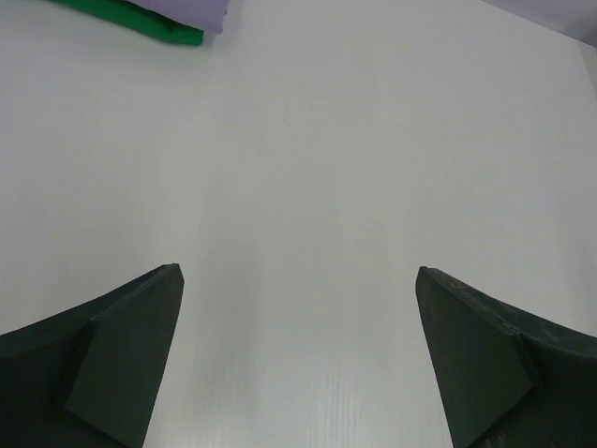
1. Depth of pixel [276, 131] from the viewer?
391 mm
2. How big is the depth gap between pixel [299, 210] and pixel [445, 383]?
249 mm
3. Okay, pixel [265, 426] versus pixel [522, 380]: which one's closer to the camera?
pixel [522, 380]
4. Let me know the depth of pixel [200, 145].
360 mm
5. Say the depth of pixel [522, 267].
437 mm
